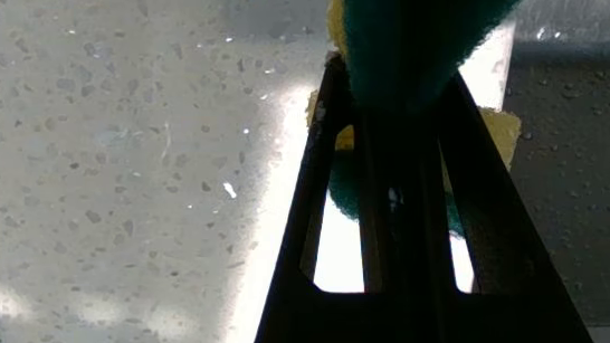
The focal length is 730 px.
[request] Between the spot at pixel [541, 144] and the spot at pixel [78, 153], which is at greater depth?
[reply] spot at pixel [541, 144]
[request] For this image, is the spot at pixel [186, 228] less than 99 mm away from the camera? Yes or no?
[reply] No.
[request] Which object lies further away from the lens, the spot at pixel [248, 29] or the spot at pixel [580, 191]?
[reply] spot at pixel [580, 191]
